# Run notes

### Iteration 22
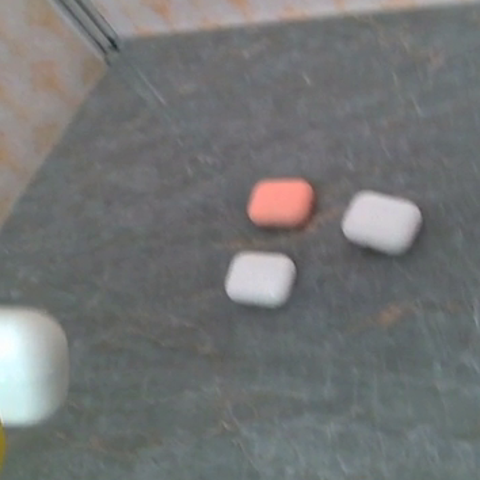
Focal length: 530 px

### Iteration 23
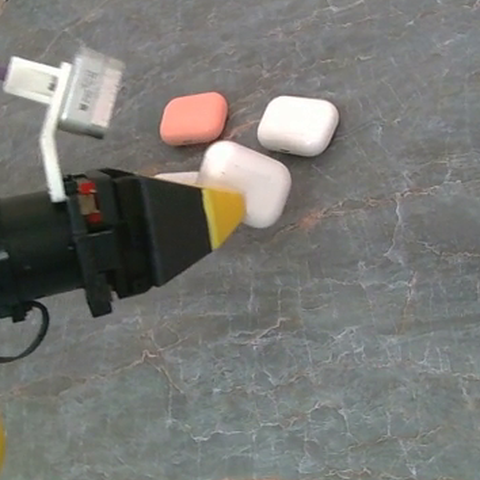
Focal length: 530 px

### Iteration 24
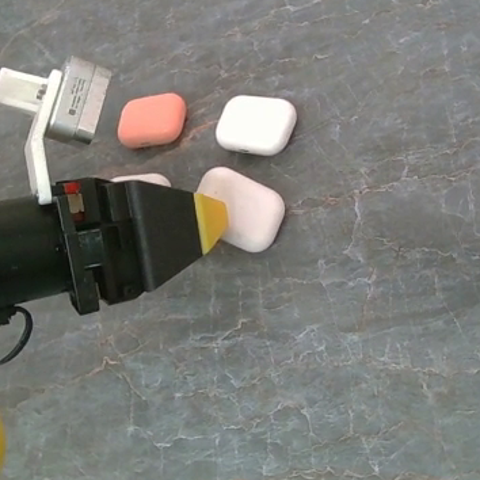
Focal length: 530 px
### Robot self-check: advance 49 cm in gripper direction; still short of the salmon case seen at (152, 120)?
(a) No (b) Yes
a

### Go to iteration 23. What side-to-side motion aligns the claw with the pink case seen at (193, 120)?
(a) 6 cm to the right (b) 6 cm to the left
b

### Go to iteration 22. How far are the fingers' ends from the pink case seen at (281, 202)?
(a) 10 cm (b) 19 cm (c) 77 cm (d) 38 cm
d

